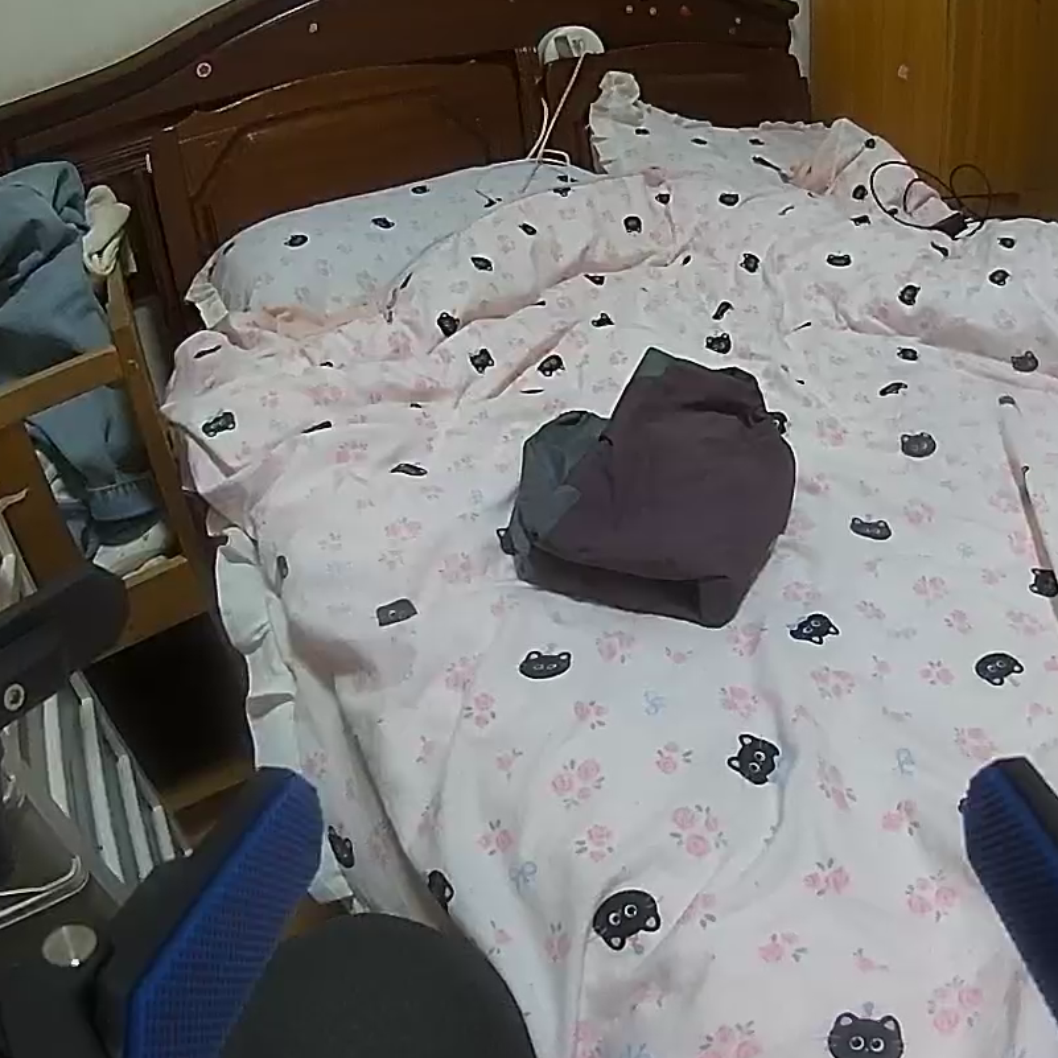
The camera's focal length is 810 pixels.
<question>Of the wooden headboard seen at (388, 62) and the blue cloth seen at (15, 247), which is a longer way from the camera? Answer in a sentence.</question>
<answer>Comparing how far the wooden headboard seen at (388, 62) and the blue cloth seen at (15, 247) are from the camera, the farther is the wooden headboard.</answer>
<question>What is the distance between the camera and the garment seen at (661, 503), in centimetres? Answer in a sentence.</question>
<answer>From the viewpoint of this photo, the garment seen at (661, 503) is 52.9 centimetres away.</answer>
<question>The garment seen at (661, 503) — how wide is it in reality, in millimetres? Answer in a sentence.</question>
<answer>The garment seen at (661, 503) measures 202 millimetres across.</answer>
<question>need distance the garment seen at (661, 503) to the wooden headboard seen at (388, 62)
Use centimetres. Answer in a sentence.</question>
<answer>The actual distance between the garment seen at (661, 503) and the wooden headboard seen at (388, 62) is close to 114.4 centimetres.</answer>
